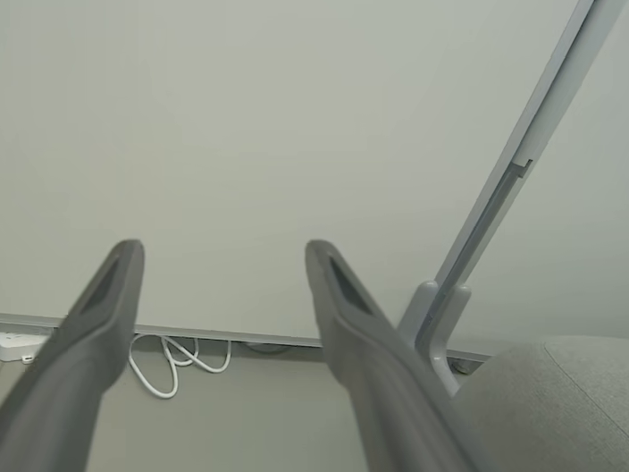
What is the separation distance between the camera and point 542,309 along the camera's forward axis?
1.033 metres

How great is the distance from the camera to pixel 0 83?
1.602 ft

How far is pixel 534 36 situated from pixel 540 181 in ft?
0.847

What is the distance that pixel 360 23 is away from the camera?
60.2 cm

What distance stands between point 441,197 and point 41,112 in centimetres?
64.3

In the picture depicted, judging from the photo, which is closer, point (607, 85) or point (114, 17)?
point (114, 17)

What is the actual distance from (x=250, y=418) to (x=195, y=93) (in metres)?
0.547

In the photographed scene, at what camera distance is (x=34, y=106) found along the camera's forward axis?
51.4 centimetres

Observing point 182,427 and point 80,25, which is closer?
point 80,25

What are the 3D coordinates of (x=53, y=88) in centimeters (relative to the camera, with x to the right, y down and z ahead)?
(-33.7, -19.2, 51.2)

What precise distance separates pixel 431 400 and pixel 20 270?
0.728 meters

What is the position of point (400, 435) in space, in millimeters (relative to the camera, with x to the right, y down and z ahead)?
(12, 28, 64)

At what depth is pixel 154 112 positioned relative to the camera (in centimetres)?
56.9

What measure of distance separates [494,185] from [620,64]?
0.264 m

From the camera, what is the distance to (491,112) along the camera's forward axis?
2.423 ft

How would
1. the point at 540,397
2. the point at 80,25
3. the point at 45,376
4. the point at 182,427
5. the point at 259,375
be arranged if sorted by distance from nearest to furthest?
the point at 45,376, the point at 80,25, the point at 540,397, the point at 182,427, the point at 259,375

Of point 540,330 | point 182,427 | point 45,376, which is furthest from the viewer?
point 540,330

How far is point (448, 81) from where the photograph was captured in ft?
2.257

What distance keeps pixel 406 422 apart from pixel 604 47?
2.839 feet

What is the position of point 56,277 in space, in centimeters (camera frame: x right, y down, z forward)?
(-41.0, 6.8, 64.4)

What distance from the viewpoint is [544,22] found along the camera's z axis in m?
0.687

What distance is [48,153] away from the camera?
54.9 cm

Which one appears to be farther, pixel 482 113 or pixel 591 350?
pixel 482 113
